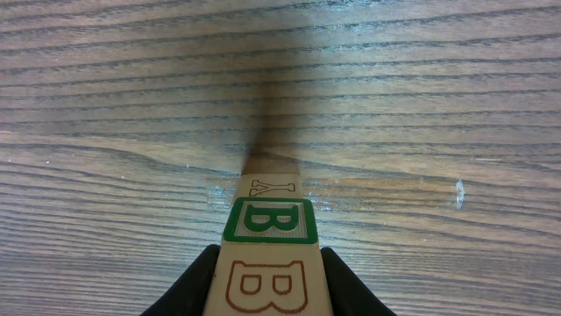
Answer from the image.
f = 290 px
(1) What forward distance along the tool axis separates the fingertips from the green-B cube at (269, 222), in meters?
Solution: 0.006 m
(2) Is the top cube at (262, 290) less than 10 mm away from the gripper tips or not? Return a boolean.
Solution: false
